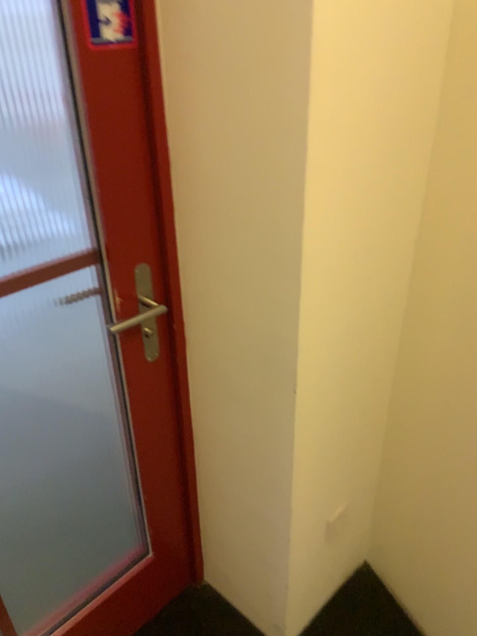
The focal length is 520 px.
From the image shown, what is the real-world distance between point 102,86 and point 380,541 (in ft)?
4.62

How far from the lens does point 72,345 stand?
2.14m

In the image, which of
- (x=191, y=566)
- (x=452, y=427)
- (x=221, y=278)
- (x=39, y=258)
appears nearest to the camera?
(x=221, y=278)

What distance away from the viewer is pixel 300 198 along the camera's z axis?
80 cm

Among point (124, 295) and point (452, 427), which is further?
point (452, 427)

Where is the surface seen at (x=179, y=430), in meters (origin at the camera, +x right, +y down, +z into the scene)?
(-0.15, 0.30, 1.30)

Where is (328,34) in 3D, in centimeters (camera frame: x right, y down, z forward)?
(12, -37, 70)

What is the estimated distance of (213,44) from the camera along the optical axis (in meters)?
0.80

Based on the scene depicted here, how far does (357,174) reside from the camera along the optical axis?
34.5 inches

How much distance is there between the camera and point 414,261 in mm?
1126

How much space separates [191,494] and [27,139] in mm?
1257

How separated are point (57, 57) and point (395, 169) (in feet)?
1.99

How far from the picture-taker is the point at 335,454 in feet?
4.03

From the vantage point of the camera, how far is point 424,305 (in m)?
1.13

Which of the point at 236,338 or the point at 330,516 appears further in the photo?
the point at 330,516

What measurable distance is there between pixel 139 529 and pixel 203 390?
27.9 inches

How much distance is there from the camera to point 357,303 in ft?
3.43

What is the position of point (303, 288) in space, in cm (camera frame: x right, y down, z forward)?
(11, -4, 88)

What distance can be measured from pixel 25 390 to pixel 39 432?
0.26 metres

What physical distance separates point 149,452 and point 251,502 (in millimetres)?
272

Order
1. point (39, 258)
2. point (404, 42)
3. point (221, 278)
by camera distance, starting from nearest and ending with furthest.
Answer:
point (404, 42) < point (221, 278) < point (39, 258)

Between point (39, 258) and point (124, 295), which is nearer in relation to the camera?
point (124, 295)

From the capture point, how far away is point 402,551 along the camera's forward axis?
4.70 feet
